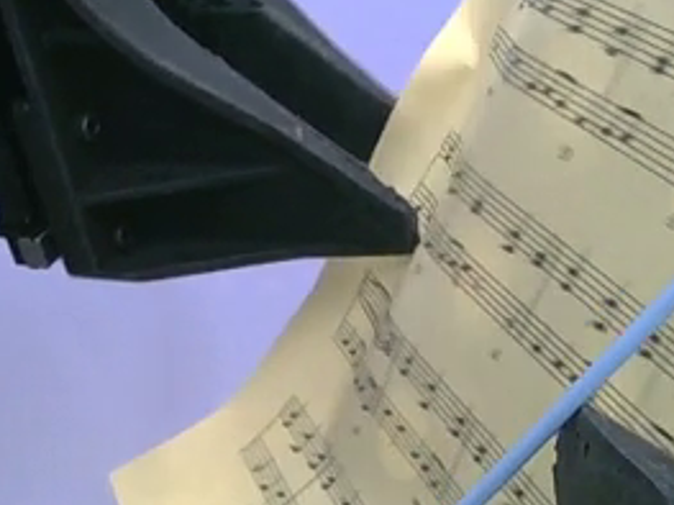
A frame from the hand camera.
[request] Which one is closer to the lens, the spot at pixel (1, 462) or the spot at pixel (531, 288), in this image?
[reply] the spot at pixel (531, 288)
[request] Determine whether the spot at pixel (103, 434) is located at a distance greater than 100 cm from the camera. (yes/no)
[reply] no
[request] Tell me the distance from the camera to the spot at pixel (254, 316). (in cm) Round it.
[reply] 74 cm
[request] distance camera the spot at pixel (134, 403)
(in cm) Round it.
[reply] 74 cm
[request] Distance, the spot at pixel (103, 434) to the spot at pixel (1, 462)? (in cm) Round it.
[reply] 8 cm
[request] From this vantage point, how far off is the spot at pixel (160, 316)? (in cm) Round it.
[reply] 72 cm
